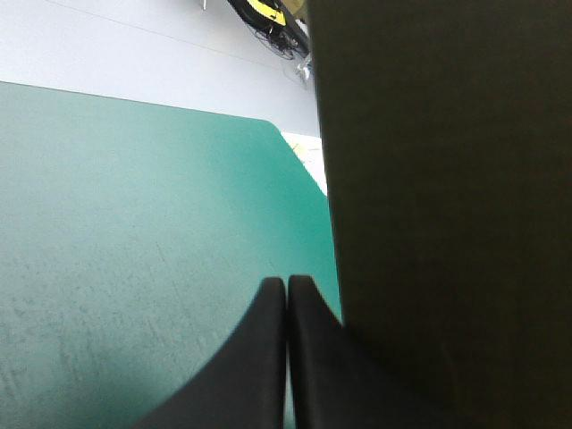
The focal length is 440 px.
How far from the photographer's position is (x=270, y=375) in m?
0.073

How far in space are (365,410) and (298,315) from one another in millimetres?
33

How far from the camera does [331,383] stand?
69 millimetres

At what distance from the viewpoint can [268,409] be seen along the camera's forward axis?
0.205 ft

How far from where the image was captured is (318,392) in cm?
6.7

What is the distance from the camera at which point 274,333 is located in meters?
0.087

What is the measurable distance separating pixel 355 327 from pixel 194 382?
3.7 centimetres

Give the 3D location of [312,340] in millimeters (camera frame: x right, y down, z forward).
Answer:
(6, 28, 83)

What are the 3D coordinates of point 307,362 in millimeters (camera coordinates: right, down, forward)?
(4, 30, 77)

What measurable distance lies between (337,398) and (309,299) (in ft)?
0.117

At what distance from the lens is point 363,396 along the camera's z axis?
0.065 m

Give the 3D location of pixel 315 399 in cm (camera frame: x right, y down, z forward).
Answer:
(0.5, 3.0, 6.4)

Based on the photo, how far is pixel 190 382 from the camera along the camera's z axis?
7.1 cm

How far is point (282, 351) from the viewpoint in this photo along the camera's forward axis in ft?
0.306

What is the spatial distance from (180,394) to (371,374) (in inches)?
1.19

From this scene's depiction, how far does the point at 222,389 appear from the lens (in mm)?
68
